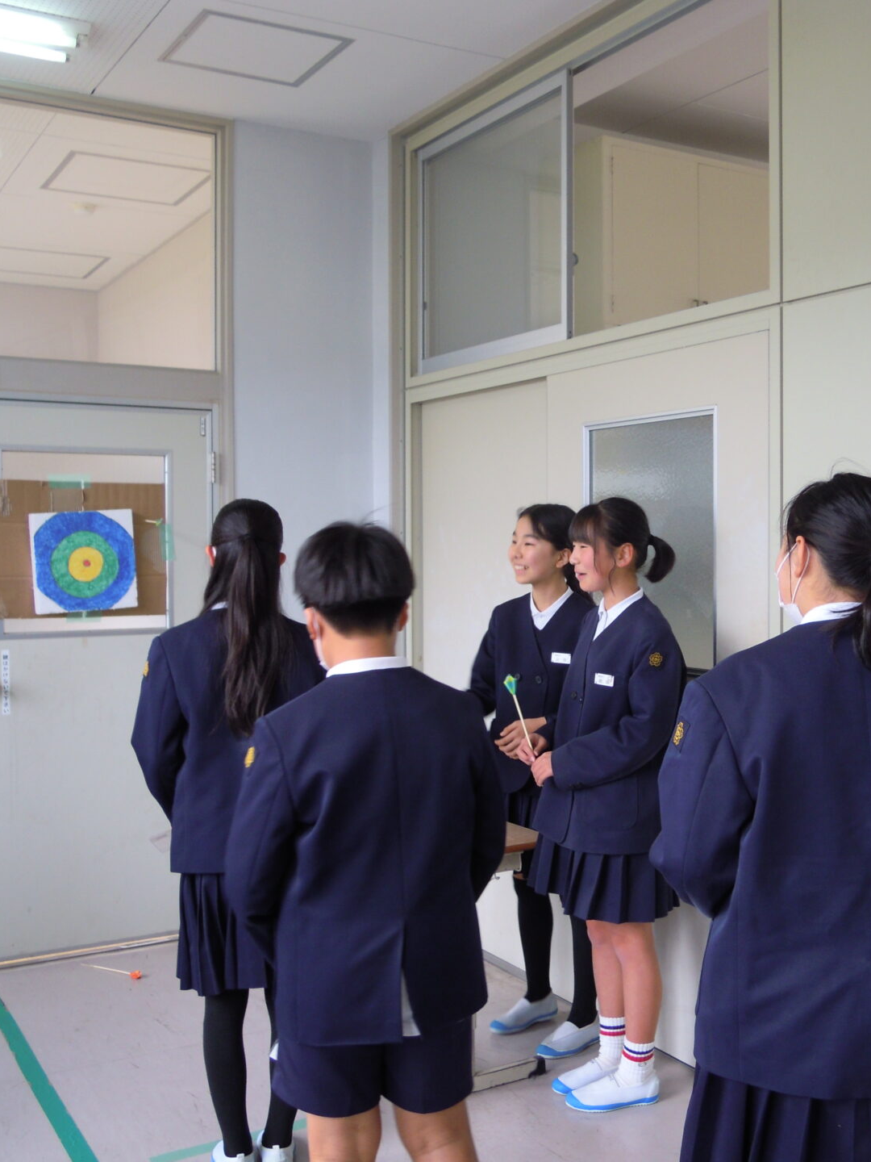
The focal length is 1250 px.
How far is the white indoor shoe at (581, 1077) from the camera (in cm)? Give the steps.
Edges: (552, 1088), (618, 1057)
Physical size across the line of sight ~ 19.0 cm
Size in the image = sqrt((618 - 552)**2 + (1088 - 1057)**2) = 73 px
Depth = focal length * physical size / size in the image = 1250 * 19.0 / 73 = 325.3 cm
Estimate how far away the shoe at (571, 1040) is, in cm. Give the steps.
Edges: (544, 1057), (594, 1022)
Physical size across the line of sight ~ 17.3 cm
Size in the image = sqrt((594 - 544)**2 + (1057 - 1022)**2) = 61 px
Depth = focal length * physical size / size in the image = 1250 * 17.3 / 61 = 354.5 cm
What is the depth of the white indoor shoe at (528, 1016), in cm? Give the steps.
Edges: (490, 1028), (556, 1000)
Physical size across the line of sight ~ 21.3 cm
Size in the image = sqrt((556 - 490)**2 + (1028 - 1000)**2) = 72 px
Depth = focal length * physical size / size in the image = 1250 * 21.3 / 72 = 369.8 cm
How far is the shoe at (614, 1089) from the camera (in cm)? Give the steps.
Edges: (565, 1098), (659, 1081)
Physical size across the line of sight ~ 23.9 cm
Size in the image = sqrt((659 - 565)**2 + (1098 - 1081)**2) = 96 px
Depth = focal length * physical size / size in the image = 1250 * 23.9 / 96 = 311.2 cm
